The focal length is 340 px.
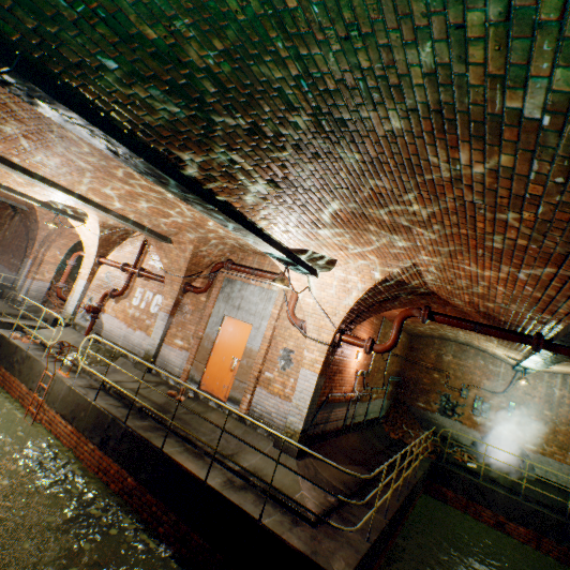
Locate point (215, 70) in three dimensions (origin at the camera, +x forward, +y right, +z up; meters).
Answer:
(2.51, -0.52, 1.63)

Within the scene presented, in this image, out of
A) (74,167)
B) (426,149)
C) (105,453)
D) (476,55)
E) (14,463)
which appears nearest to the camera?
(476,55)

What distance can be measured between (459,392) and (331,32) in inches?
657

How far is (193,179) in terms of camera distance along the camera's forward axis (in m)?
4.27

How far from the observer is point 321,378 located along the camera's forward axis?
830 centimetres

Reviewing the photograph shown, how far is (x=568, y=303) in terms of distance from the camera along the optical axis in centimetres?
433

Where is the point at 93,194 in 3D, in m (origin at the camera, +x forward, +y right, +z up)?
(7.86, -4.36, 2.09)

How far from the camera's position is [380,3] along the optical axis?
5.34ft

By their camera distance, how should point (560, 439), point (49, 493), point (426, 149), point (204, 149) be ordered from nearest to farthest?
point (426, 149)
point (204, 149)
point (49, 493)
point (560, 439)

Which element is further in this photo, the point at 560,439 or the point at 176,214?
the point at 560,439

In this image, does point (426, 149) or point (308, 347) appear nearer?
point (426, 149)

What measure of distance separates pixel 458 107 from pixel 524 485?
634 inches

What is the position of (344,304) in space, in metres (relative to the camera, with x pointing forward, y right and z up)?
(7.67, 1.34, -0.42)

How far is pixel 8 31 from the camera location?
246 cm

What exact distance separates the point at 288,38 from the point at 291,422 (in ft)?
25.2

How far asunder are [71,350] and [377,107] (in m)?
12.1

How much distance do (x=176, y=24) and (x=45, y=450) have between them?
926 cm

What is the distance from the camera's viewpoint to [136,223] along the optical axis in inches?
364

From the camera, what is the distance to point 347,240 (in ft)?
18.3

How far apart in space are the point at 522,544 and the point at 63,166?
16850 mm

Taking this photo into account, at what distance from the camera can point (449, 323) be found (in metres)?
7.05

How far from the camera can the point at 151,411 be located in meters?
8.64

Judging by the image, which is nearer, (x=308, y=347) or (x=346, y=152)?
(x=346, y=152)
